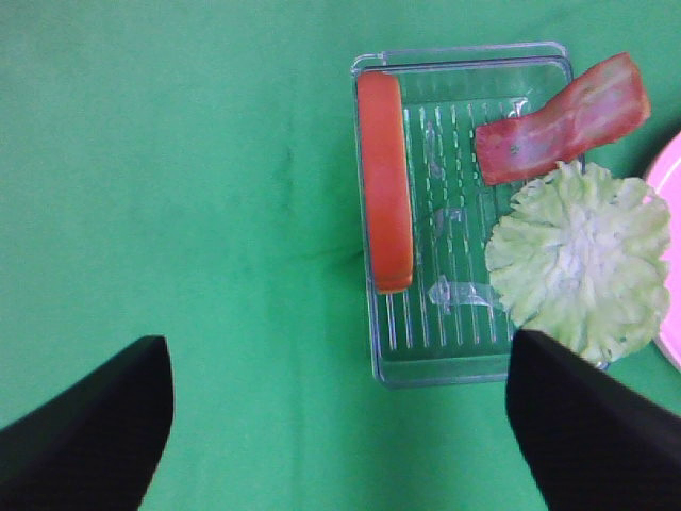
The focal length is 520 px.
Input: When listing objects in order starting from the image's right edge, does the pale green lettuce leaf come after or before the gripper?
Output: before
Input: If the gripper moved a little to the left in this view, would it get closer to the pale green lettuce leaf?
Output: no
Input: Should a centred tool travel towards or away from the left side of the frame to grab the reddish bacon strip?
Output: away from
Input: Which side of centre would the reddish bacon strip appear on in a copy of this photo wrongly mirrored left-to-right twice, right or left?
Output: right
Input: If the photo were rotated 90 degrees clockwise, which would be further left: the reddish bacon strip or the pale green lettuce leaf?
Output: the pale green lettuce leaf
